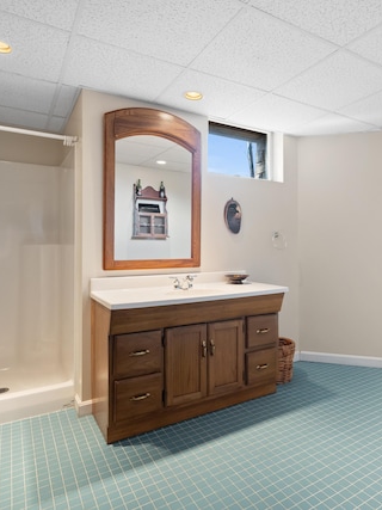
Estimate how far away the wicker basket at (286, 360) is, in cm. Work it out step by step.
Endpoints: (285, 337), (285, 383)
True size ≈ 39.1 cm
Size in the image = 383 - 337 = 46 px
Focal length ≈ 350 px
Depth = focal length × true size / size in the image = 350 × 39.1 / 46 = 297.5 cm
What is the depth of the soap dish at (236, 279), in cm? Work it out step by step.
Endpoints: (225, 276), (248, 276)
True size ≈ 19.2 cm
Size in the image = 248 - 225 = 23 px
Depth = focal length × true size / size in the image = 350 × 19.2 / 23 = 292.2 cm
